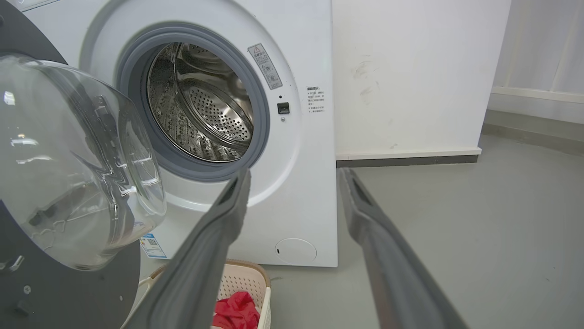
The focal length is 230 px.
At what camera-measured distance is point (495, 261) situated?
2.006 feet

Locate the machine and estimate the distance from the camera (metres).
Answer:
(296, 68), 0.388 metres

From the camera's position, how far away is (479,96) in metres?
0.914

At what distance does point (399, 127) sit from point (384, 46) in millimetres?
349

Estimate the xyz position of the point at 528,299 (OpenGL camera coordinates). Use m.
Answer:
(0.587, -0.334, -0.511)

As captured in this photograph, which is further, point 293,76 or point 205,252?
point 293,76

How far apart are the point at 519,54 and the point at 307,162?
1.453 metres

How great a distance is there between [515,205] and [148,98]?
123.3 cm

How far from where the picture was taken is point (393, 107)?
96.7cm

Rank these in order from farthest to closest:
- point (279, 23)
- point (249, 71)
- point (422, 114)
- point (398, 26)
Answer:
point (422, 114) → point (398, 26) → point (249, 71) → point (279, 23)

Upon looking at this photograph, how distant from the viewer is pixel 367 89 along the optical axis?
3.106ft

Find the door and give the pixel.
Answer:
(77, 160)

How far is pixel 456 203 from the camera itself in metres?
0.832

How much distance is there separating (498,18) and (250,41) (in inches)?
38.60

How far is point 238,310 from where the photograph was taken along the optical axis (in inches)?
20.35

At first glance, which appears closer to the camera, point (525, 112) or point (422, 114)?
point (422, 114)

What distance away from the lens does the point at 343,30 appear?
86.0 centimetres

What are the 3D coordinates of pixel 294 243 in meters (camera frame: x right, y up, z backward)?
(0.012, -0.217, -0.603)

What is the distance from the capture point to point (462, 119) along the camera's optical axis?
3.156ft
